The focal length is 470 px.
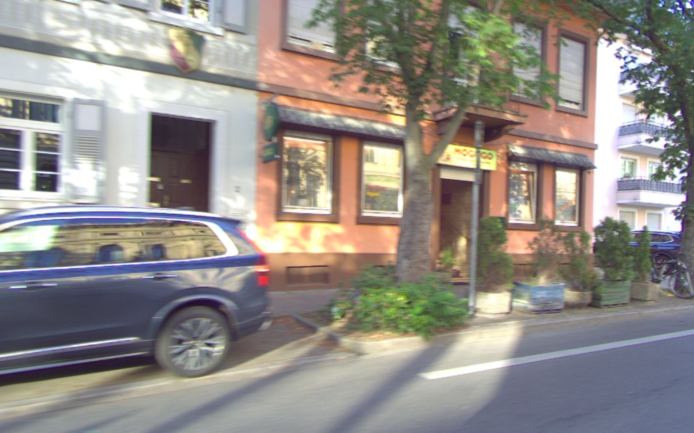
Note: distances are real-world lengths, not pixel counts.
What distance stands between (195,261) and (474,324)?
4600 mm

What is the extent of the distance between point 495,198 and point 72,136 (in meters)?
10.4

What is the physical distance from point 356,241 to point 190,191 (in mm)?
4119

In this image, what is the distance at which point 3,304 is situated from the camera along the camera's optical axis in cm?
415

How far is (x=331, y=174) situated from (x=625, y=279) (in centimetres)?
738

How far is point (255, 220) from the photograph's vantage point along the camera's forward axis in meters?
10.0

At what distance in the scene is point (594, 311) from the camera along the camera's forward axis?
9.33 meters

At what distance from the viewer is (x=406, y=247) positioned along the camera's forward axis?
7.54 m

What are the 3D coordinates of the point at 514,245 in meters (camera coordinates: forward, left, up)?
(13.71, -4.89, -0.82)

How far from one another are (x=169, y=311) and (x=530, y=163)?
12.0 m

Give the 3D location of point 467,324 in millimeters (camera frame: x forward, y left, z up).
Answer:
(7693, -1984, -1699)

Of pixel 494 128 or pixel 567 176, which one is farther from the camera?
pixel 567 176

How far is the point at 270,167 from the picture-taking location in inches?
400

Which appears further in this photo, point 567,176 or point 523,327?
point 567,176

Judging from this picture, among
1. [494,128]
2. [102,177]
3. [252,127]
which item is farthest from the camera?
[494,128]

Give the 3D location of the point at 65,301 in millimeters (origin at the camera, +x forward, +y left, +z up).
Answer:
(4416, 2627, -766)

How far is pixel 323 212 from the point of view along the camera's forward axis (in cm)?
1089

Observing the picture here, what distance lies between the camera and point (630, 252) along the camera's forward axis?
10.9 meters

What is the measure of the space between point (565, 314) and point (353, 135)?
578cm

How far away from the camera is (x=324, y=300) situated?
9326 mm

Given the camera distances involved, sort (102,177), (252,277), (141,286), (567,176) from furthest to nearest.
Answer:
1. (567,176)
2. (102,177)
3. (252,277)
4. (141,286)

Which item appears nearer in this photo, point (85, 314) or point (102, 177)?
point (85, 314)

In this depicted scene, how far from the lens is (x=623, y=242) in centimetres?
985
